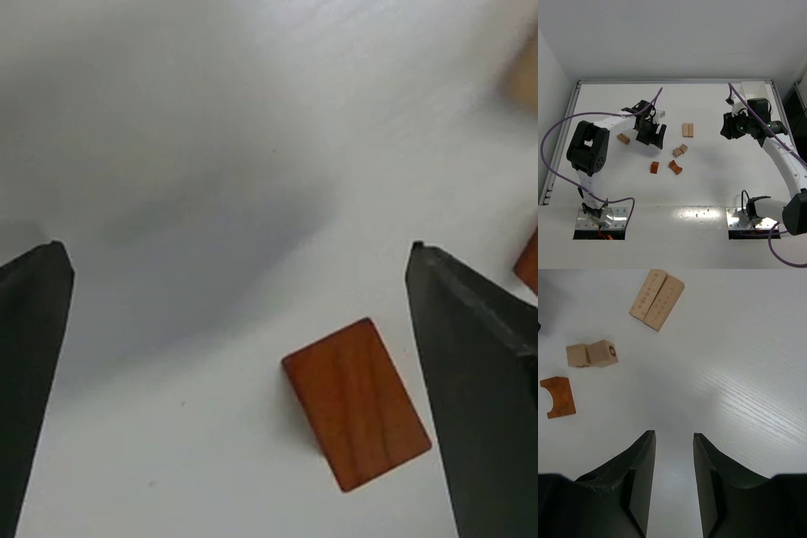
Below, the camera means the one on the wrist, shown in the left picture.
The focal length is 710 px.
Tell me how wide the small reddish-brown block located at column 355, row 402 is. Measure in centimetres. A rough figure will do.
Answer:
about 3 centimetres
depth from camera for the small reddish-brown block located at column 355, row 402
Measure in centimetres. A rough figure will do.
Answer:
about 20 centimetres
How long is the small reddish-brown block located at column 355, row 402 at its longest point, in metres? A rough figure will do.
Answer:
about 0.04 metres
